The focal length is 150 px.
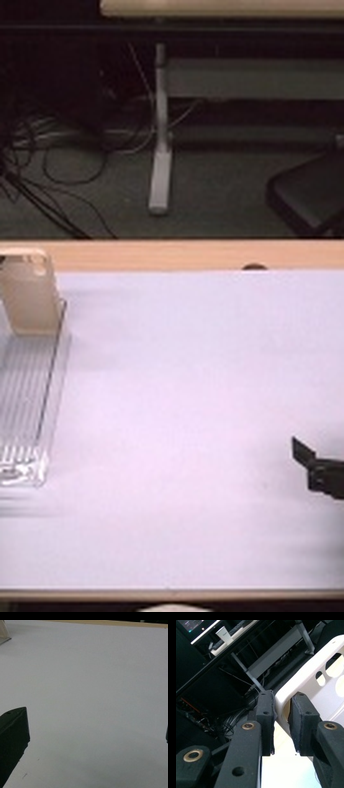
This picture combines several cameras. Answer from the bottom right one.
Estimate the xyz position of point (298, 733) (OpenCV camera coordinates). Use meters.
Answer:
(0.022, 0.017, 0.084)

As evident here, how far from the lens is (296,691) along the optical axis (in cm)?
9.9

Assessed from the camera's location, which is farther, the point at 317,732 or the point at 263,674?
the point at 263,674

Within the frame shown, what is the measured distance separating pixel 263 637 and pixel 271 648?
0.263 meters

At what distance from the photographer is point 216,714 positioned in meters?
1.764

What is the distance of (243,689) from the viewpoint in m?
1.846

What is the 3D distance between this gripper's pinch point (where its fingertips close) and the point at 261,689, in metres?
1.496

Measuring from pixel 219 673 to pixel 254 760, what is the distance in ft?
4.818

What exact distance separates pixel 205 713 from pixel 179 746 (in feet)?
1.646

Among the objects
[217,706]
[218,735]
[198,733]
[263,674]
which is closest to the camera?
[198,733]

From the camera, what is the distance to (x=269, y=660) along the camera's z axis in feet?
5.070

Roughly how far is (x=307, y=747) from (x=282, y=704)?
3.1cm

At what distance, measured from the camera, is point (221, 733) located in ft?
5.243

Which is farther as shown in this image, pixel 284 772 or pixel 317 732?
pixel 284 772

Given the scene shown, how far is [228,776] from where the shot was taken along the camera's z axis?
0.050 metres

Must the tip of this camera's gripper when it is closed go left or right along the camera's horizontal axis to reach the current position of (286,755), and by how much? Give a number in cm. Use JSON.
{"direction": "right", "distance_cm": 2.9}

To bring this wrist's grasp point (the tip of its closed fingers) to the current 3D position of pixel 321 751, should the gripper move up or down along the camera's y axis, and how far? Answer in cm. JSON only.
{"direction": "down", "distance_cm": 2.1}

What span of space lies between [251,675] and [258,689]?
0.716ft

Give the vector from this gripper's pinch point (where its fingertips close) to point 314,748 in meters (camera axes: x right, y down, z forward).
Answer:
(0.010, 0.021, -0.034)

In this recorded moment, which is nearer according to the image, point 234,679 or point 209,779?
point 209,779

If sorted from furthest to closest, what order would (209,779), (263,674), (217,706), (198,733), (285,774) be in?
1. (263,674)
2. (217,706)
3. (198,733)
4. (285,774)
5. (209,779)

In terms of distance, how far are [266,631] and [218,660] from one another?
1.063 meters

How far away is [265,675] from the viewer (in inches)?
78.96

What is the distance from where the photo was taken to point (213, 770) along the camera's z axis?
0.065m

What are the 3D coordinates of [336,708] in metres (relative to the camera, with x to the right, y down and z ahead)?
(0.065, 0.004, 0.124)

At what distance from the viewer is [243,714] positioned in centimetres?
170.9

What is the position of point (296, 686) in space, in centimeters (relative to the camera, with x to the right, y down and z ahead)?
(2.4, -1.1, 9.8)
